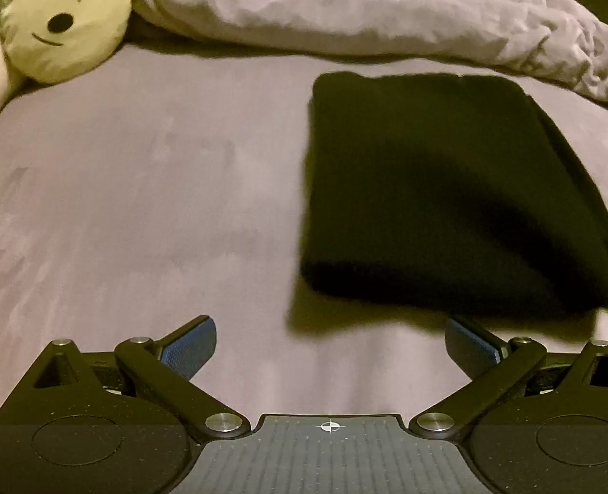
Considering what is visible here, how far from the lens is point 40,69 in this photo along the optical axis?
1.451 feet

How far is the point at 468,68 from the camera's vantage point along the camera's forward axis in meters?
0.524

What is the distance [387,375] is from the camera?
218 millimetres

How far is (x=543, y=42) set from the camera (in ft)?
1.606

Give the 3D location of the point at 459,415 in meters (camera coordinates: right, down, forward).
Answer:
(0.031, 0.035, 0.063)

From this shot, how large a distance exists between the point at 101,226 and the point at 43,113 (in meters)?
0.316

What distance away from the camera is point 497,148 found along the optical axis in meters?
0.272

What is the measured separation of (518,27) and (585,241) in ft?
1.694

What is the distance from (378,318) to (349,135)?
0.138 meters

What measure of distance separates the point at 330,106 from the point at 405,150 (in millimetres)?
112

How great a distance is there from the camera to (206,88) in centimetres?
44.8

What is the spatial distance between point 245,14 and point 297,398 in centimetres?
52.5

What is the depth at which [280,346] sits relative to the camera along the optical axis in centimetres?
23.4

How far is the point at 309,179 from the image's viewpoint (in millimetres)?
338

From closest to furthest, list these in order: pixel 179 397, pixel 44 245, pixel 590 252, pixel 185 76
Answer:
pixel 179 397 < pixel 590 252 < pixel 44 245 < pixel 185 76

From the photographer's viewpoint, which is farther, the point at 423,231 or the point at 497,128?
the point at 497,128

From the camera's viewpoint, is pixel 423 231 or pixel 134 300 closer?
pixel 423 231

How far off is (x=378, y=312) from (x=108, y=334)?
198mm

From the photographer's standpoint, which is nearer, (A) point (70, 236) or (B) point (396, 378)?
(B) point (396, 378)

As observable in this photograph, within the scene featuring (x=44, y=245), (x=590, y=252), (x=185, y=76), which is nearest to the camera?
(x=590, y=252)

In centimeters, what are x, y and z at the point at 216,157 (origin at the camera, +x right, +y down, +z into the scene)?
(-9.1, -9.1, 35.5)

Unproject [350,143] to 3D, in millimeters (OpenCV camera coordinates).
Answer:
(34, -76, 253)

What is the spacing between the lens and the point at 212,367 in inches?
8.81
